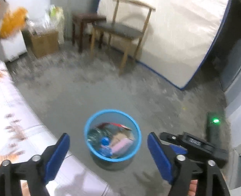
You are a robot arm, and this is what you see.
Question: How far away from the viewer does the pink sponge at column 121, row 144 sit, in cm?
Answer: 47.3 centimetres

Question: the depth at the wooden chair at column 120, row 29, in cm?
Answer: 90.3 centimetres

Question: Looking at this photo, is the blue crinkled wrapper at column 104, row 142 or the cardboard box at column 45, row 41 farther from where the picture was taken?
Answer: the cardboard box

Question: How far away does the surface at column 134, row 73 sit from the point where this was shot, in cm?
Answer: 122.0 centimetres

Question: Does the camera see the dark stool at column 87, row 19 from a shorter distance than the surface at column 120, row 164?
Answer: no

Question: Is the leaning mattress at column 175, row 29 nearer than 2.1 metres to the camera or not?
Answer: yes

